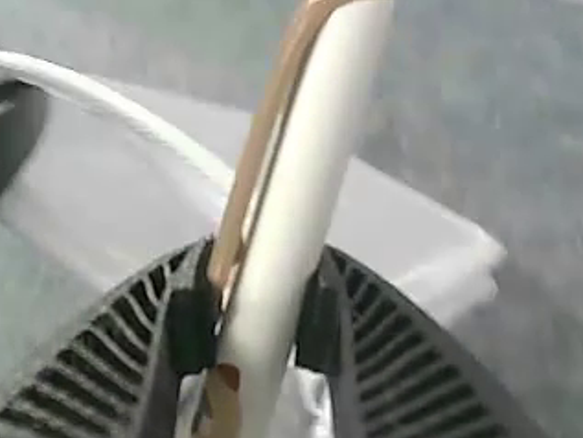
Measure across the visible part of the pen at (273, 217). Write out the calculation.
True size ≈ 1.6 cm
Edge pixels: (227, 204), (326, 233)
Size in pixels = sqrt((326 - 227)^2 + (233 - 204)^2) = 103 px
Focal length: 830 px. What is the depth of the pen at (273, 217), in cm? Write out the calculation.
Distance = focal length * true size / size in pixels = 830 * 1.6 / 103 = 12.9 cm
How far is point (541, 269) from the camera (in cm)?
43.8
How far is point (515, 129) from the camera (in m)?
0.519
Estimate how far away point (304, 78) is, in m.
0.126
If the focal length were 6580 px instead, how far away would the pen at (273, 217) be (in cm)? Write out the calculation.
Distance = focal length * true size / size in pixels = 6580 * 1.6 / 103 = 102.2 cm
